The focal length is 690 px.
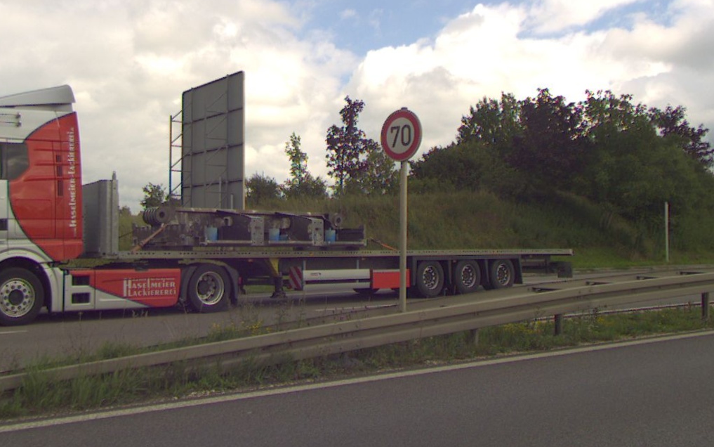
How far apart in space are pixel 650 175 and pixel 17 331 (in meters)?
40.2

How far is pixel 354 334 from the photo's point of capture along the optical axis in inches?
301

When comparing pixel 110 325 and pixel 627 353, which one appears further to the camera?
pixel 110 325

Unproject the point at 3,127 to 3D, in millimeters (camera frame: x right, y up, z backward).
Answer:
(-5713, 1488, -10396)

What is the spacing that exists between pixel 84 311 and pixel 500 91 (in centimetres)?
4791

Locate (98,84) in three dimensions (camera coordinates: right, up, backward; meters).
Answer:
(-4.53, 2.34, -11.54)

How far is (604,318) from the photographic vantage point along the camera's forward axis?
36.4 ft

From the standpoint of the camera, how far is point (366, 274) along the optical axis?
16647 mm

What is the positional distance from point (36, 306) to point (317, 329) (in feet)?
19.2

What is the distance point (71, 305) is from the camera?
1096 centimetres

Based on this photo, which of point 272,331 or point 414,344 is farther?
point 414,344

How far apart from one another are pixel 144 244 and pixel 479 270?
929 centimetres

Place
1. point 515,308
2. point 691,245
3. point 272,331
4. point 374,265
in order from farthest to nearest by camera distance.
point 691,245 → point 374,265 → point 515,308 → point 272,331

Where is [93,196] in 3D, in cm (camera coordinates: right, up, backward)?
(-452, 45, -1134)

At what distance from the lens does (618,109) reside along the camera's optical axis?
43872 millimetres

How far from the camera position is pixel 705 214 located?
57809mm

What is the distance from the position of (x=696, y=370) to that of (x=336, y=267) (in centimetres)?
806

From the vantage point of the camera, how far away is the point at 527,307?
9311mm

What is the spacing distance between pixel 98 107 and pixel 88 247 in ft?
7.83

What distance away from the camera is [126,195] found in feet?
40.0

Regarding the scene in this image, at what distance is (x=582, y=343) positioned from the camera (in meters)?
8.94

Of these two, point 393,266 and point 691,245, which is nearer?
point 393,266

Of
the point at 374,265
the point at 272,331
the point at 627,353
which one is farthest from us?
the point at 374,265
